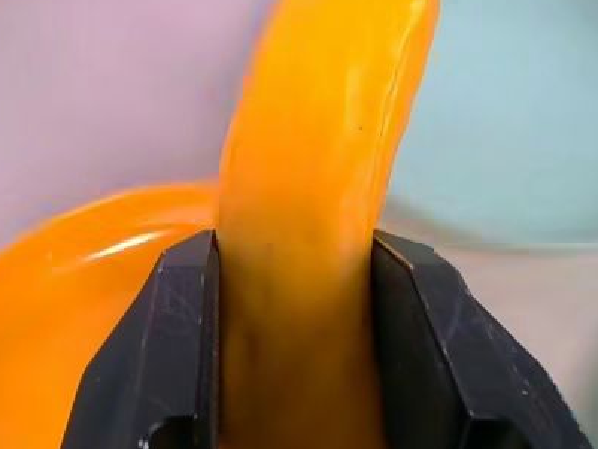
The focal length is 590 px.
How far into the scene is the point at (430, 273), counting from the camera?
7.5 cm.
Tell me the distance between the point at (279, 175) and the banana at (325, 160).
0.7 cm.
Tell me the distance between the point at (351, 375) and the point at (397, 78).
4.2 cm.
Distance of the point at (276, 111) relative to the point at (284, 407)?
4.1 cm.
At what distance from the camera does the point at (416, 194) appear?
22.8 cm.
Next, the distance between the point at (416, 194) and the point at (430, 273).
15.7 cm.
